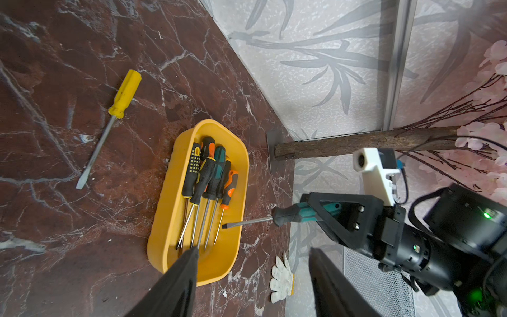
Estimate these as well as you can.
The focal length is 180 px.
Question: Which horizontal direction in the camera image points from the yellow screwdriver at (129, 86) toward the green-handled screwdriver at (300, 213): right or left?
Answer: right

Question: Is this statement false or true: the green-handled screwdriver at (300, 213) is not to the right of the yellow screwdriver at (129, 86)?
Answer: false

